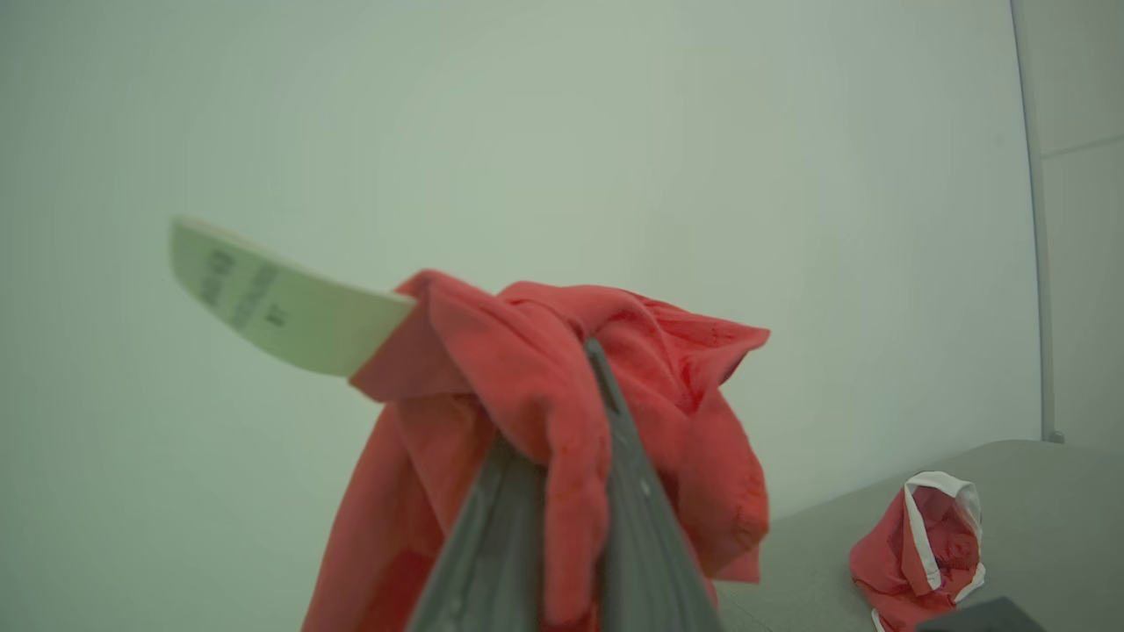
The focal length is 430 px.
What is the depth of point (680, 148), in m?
0.721
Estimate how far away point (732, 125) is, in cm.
74.9
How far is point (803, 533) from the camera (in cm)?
73.9
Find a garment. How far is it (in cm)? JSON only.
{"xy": [915, 560], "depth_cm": 47.9}
